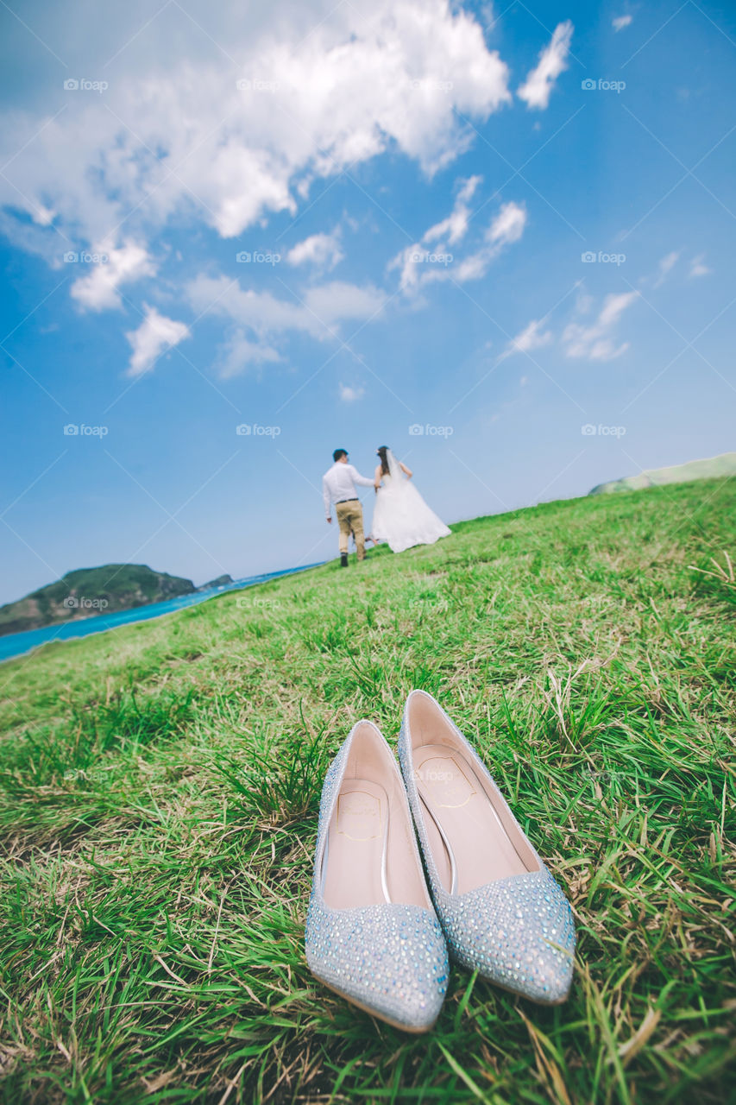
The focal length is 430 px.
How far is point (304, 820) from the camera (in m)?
0.313
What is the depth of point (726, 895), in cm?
22.1
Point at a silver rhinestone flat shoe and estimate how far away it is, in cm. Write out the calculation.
Location: (483, 863)
Edge pixels: (408, 697), (547, 1002)
Apparent size = √((547 − 408)² + (1002 − 697)²) = 335 px
Real size ≈ 20.0 cm
Distance = focal length × real size / apparent size = 430 × 20.0 / 335 = 25.7 cm
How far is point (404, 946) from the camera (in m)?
0.206
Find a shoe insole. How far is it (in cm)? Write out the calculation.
Location: (462, 822)
Edge pixels: (429, 745), (488, 882)
Apparent size = √((488 − 429)² + (882 − 745)²) = 149 px
Real size ≈ 10.0 cm
Distance = focal length × real size / apparent size = 430 × 10.0 / 149 = 28.9 cm
